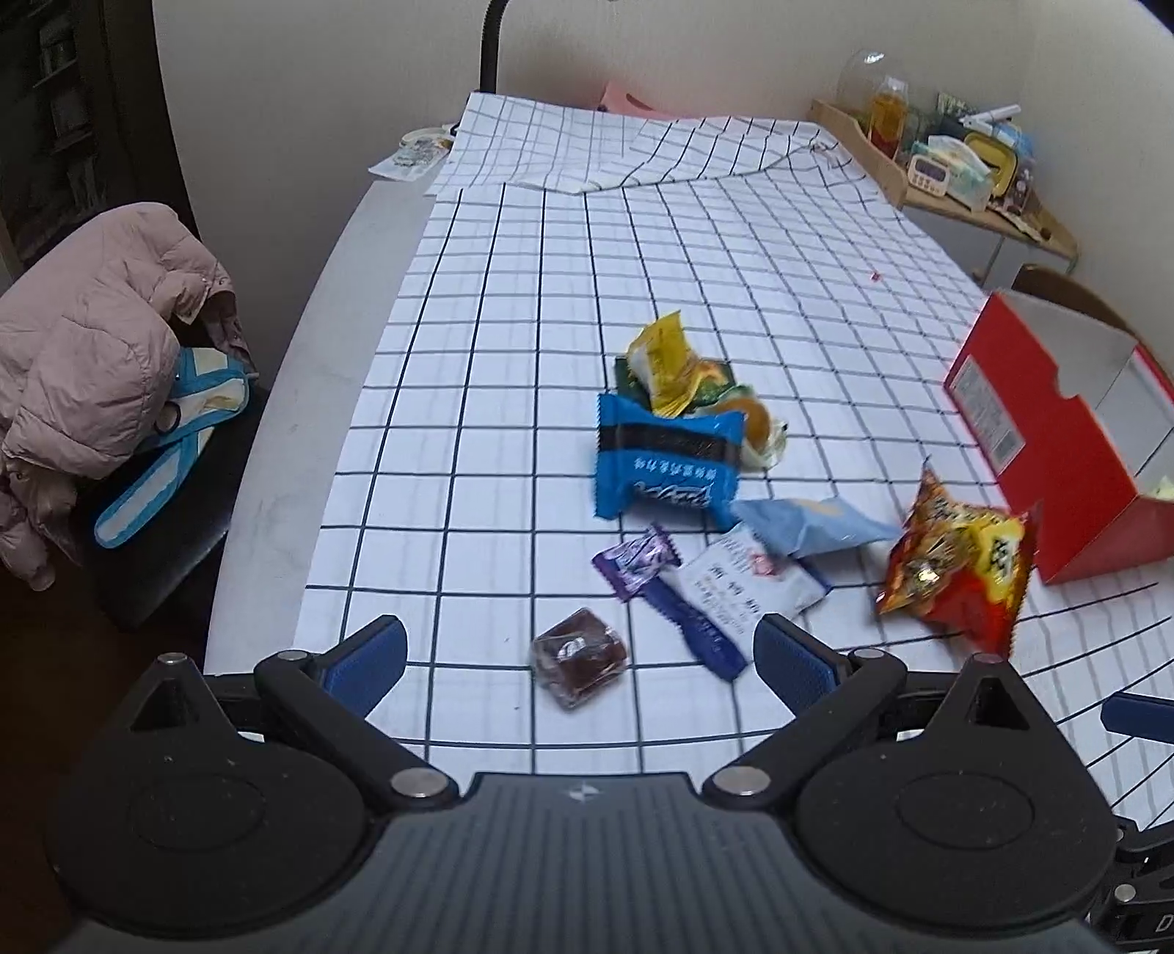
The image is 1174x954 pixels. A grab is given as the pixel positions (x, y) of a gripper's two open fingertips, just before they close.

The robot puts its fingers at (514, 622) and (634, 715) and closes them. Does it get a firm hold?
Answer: Yes

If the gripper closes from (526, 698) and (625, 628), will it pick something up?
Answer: Yes

